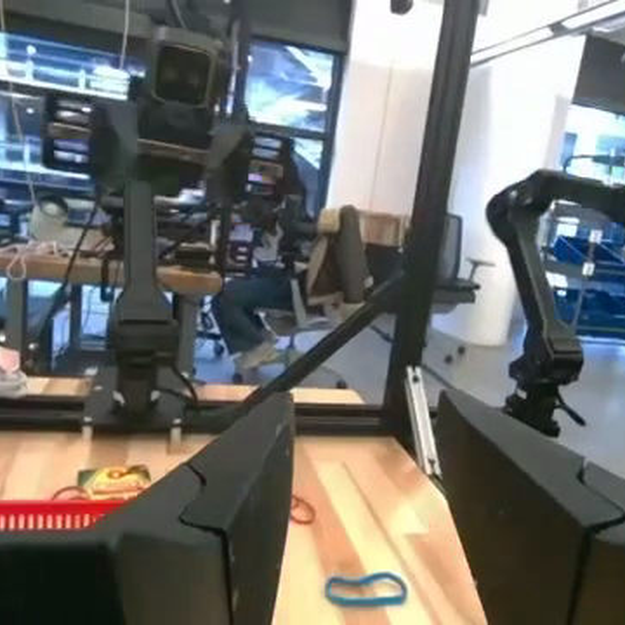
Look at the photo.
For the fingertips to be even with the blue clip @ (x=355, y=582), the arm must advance 28.5 cm.
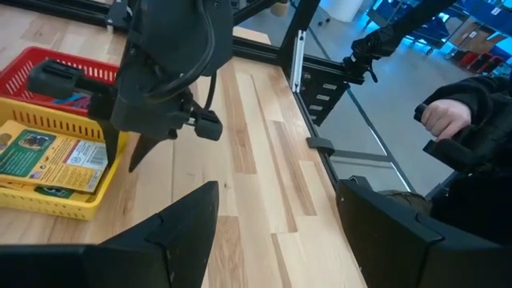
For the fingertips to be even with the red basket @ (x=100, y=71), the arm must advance 31.3 cm.
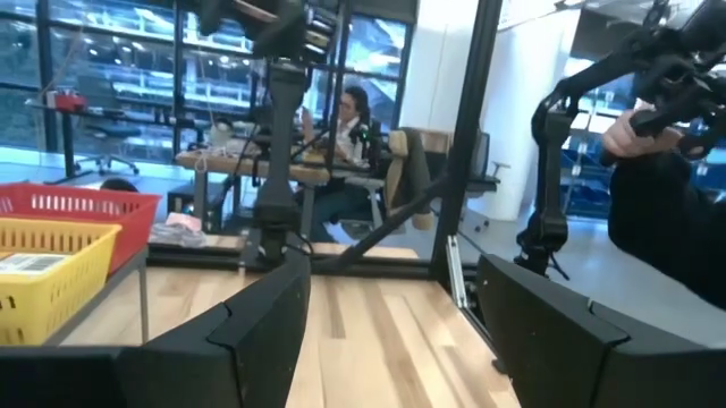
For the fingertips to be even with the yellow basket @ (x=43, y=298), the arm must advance 10.2 cm.
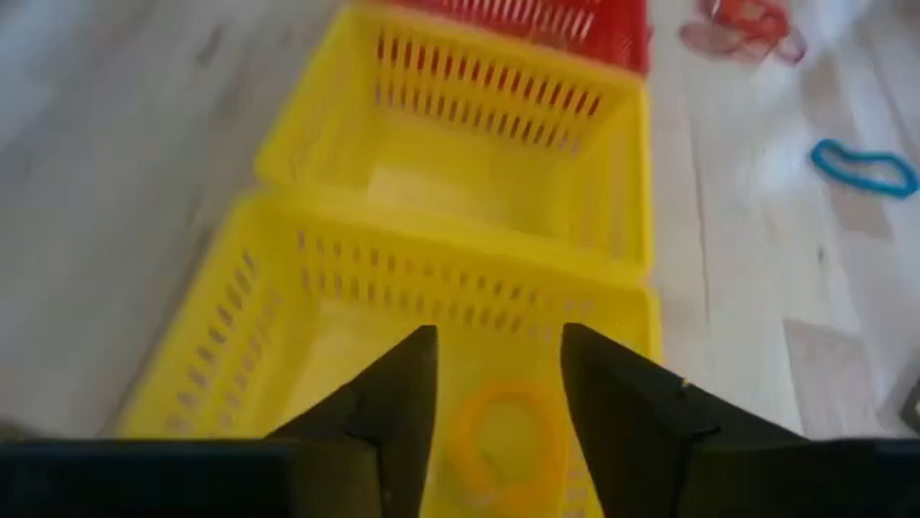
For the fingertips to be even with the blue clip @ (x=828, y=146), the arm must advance 23.1 cm.
